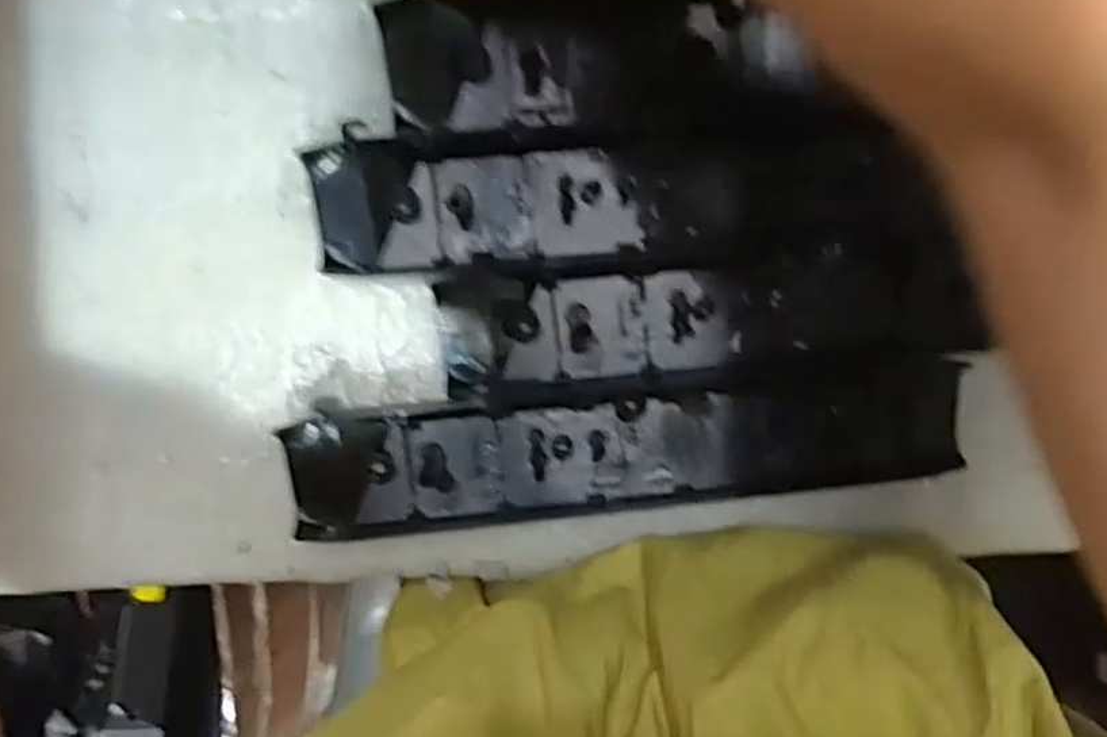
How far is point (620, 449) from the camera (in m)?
0.345
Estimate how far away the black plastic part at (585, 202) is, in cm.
34.1
